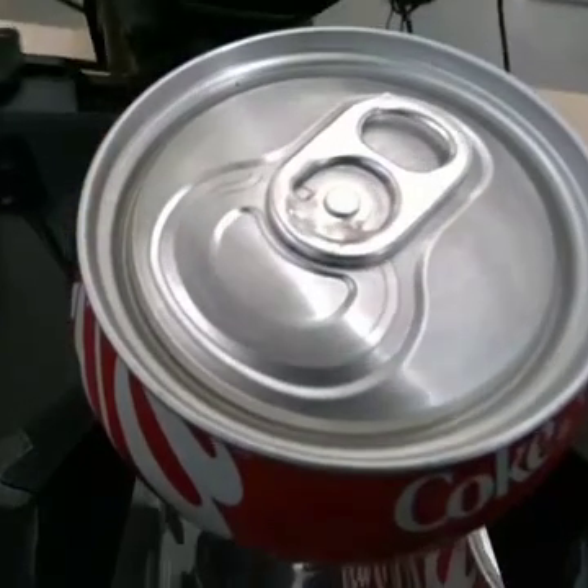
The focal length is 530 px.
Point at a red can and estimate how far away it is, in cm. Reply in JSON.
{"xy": [355, 311], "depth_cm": 6.2}
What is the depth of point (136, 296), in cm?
6.5
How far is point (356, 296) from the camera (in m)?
0.062
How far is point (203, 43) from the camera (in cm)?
16.6
